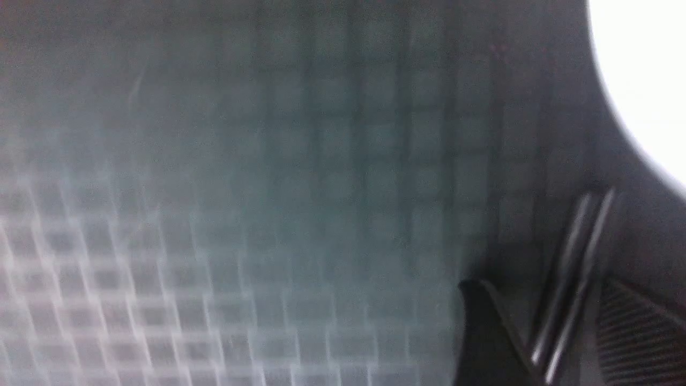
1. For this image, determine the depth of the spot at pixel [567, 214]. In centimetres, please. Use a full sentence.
The camera is separated from the spot at pixel [567, 214] by 11.2 centimetres.
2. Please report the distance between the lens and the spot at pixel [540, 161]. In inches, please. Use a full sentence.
The distance from the camera to the spot at pixel [540, 161] is 4.3 inches.
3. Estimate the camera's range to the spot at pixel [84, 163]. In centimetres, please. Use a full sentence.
From the viewpoint of this photo, the spot at pixel [84, 163] is 11.9 centimetres away.
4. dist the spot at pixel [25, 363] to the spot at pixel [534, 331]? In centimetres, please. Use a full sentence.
From the spot at pixel [25, 363] to the spot at pixel [534, 331] it is 13.8 centimetres.
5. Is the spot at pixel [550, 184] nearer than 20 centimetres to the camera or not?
yes
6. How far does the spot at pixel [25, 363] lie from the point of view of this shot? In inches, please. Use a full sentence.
Along the camera's viewing axis, the spot at pixel [25, 363] is 5.3 inches out.
